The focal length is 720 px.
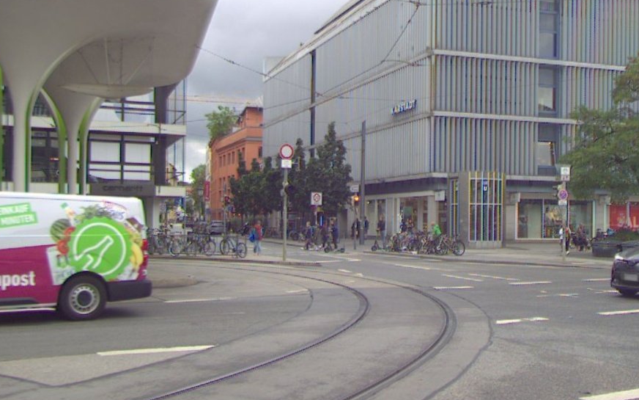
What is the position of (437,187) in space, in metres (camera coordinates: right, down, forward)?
(8.10, -0.80, 48.95)

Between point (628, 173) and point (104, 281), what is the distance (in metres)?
27.5

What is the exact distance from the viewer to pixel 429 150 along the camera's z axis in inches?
1891

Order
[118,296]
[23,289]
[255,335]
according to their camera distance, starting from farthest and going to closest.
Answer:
[118,296]
[23,289]
[255,335]

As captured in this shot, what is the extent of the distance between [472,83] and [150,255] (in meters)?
41.0

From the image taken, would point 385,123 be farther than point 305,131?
No

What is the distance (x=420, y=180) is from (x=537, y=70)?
11.4m

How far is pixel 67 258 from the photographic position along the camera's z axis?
431 inches

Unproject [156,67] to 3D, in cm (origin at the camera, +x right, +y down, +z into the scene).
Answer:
(-549, -427, 2477)

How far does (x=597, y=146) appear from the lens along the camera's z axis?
108ft

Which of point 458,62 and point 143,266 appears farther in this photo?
point 458,62

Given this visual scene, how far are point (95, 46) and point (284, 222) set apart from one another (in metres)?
45.9

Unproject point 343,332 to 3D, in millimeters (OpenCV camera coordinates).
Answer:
(311, 1643, 9268)

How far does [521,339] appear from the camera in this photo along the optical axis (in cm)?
886

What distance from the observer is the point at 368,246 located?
38989 millimetres

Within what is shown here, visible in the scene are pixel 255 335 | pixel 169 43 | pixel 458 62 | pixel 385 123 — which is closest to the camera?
pixel 255 335

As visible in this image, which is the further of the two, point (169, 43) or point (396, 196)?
point (396, 196)

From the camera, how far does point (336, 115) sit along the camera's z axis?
64.5 m

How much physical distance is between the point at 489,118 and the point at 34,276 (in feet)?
138

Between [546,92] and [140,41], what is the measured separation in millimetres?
40061

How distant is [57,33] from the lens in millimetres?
17365

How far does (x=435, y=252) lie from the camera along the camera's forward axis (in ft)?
106

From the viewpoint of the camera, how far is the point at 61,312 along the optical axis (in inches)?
454
